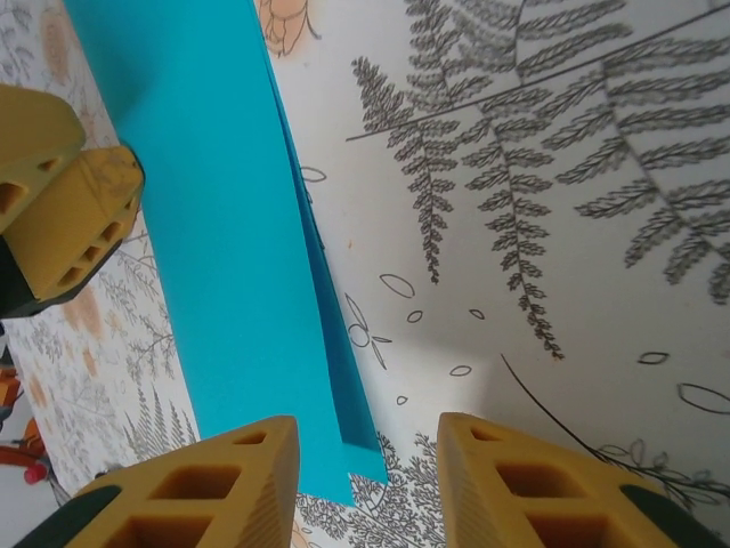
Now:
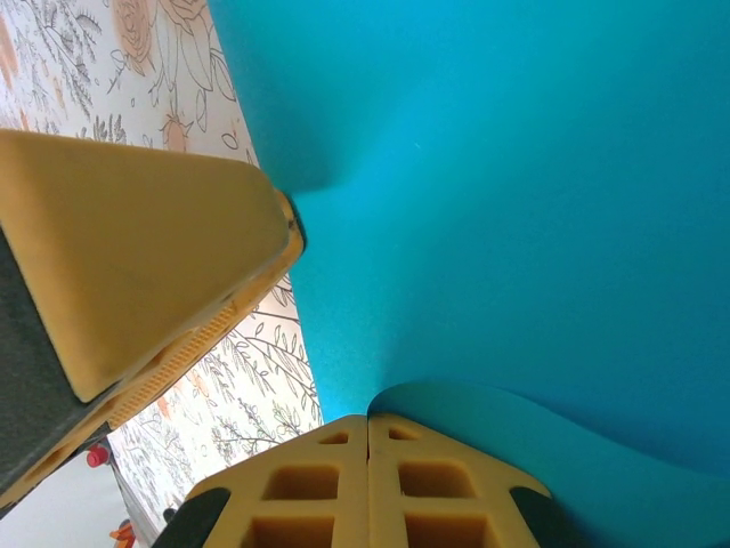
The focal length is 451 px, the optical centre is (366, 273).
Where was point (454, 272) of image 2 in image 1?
[215, 162]
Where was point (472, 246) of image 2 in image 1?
[218, 145]
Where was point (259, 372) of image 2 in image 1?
[148, 284]
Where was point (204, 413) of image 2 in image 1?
[120, 348]
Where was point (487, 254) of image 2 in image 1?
[223, 147]
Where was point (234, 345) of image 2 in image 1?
[132, 270]
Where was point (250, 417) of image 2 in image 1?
[147, 327]
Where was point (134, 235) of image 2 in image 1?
[42, 137]
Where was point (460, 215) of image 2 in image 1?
[211, 131]
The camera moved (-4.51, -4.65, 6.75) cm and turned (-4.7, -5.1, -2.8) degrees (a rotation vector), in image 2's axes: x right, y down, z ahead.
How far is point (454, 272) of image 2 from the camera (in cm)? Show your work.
Match in image 1: (215, 162)
Lens distortion: small
Without the rotation = (215, 162) rotated by (4.7, 5.1, 2.8) degrees = (262, 119)
Shift in x = 262 - 454 = -192 px
Pixels from centre = 262 - 366 = -104 px
Depth = (focal length · move right - pixels from centre · move ahead) / shift = (451 · (-4.51) - (-104) · 6.75) / (-192) = (-2034.01 - (-702)) / (-192) = -1332.01 / (-192) = 6.9 cm
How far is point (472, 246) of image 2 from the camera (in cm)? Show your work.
Match in image 1: (218, 145)
Lens distortion: small
Without the rotation = (218, 145) rotated by (4.7, 5.1, 2.8) degrees = (265, 101)
Shift in x = 265 - 472 = -207 px
Pixels from centre = 265 - 366 = -101 px
Depth = (focal length · move right - pixels from centre · move ahead) / shift = (451 · (-4.51) - (-101) · 6.75) / (-207) = (-2034.01 - (-681.75)) / (-207) = -1352.26 / (-207) = 6.5 cm
